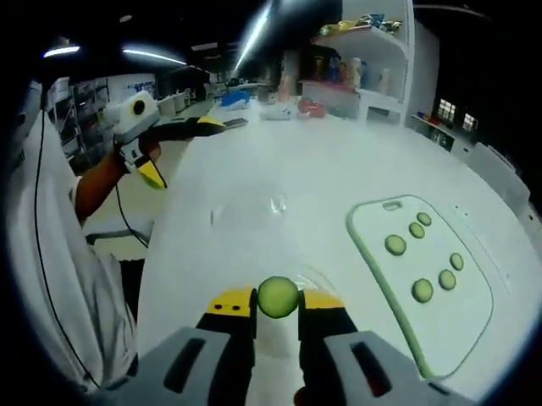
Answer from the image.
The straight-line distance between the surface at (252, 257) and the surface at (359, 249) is 5.1 in.
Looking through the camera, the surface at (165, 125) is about 8.8 in away.
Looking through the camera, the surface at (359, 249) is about 7.9 in away.
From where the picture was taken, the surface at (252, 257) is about 7.7 in away.
